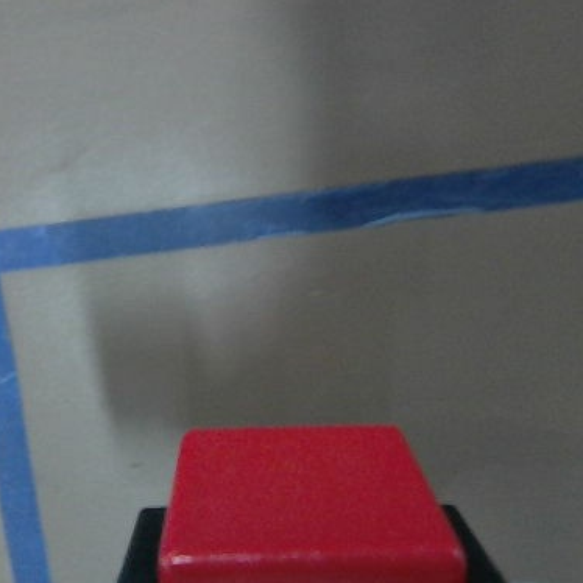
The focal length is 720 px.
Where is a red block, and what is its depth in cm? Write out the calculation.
Position in the image: (309, 541)
Opposite edges: (162, 542), (457, 542)
Span in the image = 457 − 162 = 295 px
Physical span ≈ 5.1 cm
Depth = focal length × physical span ÷ span in the image = 720 × 5.1 ÷ 295 = 12.4 cm
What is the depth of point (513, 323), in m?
0.17
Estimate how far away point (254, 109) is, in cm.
16.5
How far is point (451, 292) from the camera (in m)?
0.17
